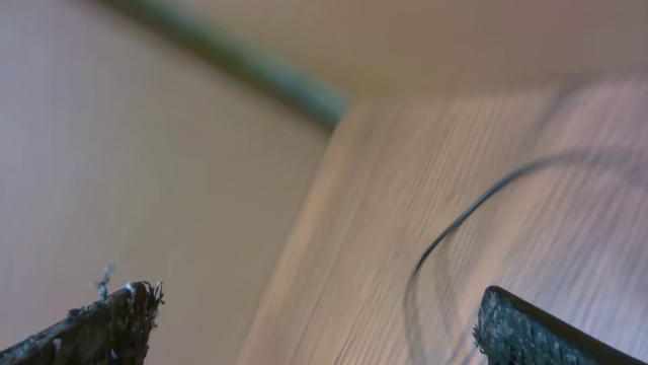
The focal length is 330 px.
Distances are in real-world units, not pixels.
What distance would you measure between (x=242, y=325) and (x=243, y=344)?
31 millimetres

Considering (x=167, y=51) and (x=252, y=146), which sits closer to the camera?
(x=167, y=51)

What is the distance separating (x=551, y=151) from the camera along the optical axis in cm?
27.0

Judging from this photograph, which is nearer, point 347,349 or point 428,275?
point 428,275

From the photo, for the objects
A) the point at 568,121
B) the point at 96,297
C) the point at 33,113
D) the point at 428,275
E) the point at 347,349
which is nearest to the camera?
the point at 568,121

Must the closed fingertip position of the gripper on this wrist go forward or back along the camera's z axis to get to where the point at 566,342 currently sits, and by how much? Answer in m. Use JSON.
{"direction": "back", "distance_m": 0.032}

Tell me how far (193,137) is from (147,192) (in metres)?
0.113

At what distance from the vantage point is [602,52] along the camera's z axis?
230 mm

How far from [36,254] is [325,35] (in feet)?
1.623

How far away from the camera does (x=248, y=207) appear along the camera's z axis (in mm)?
591

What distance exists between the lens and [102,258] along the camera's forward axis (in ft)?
1.624

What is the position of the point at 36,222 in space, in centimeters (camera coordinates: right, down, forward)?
(-39.7, 5.8, 45.4)

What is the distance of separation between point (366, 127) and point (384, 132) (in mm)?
52

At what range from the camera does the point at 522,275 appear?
25.1 cm

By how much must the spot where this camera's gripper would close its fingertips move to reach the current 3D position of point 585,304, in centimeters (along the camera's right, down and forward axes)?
(17.4, 4.6, 11.8)

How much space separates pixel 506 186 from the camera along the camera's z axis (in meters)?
0.291

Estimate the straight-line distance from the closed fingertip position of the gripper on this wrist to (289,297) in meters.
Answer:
0.457

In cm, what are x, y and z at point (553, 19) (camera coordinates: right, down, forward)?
(16.3, -11.3, 22.8)

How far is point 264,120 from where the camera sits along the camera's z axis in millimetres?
594

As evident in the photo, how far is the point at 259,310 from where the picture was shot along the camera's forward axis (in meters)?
0.590

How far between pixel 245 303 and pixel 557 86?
55.9 centimetres

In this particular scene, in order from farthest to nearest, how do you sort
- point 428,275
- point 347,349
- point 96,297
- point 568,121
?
point 96,297
point 347,349
point 428,275
point 568,121

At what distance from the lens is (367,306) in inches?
14.72

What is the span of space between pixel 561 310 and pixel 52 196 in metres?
0.598

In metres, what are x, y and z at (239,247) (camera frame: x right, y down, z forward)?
(-0.146, 0.120, 0.588)

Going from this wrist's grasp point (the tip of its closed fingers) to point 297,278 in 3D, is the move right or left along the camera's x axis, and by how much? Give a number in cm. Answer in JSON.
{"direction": "left", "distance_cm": 3.8}

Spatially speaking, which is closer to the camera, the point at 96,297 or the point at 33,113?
the point at 33,113
